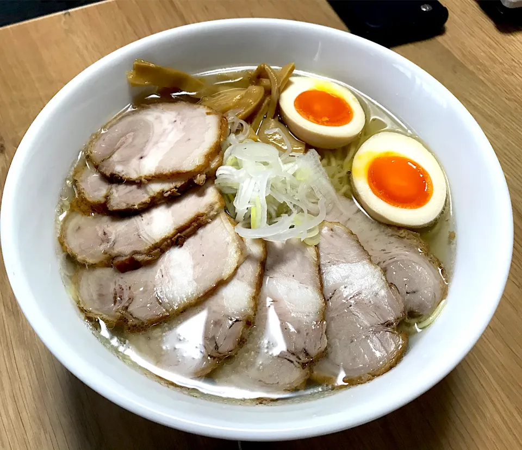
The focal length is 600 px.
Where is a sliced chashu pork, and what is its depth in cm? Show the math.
Location: (162, 279)
Endpoints: (85, 312), (243, 245)
Size in the image = sqrt((243 - 85)^2 + (312 - 245)^2) = 172 px
Actual size ≈ 7.3 cm
Depth = focal length * actual size / size in the image = 600 * 7.3 / 172 = 25.5 cm
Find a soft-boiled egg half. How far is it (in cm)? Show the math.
Location: (398, 180)
Endpoints: (362, 144), (435, 218)
Size in the image = sqrt((435 - 362)^2 + (218 - 144)^2) = 104 px
Actual size ≈ 5.0 cm
Depth = focal length * actual size / size in the image = 600 * 5.0 / 104 = 28.8 cm
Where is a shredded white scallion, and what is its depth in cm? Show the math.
Location: (267, 188)
Endpoints: (227, 117), (313, 244)
Size in the image = sqrt((313 - 227)^2 + (244 - 117)^2) = 153 px
Actual size ≈ 6.9 cm
Depth = focal length * actual size / size in the image = 600 * 6.9 / 153 = 27.1 cm
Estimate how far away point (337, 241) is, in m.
0.272
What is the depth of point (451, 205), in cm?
28.7
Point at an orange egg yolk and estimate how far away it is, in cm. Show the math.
Location: (399, 181)
Endpoints: (368, 166), (430, 197)
Size in the image = sqrt((430 - 368)^2 + (197 - 166)^2) = 69 px
Actual size ≈ 3.3 cm
Depth = focal length * actual size / size in the image = 600 * 3.3 / 69 = 28.7 cm
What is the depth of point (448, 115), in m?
0.284
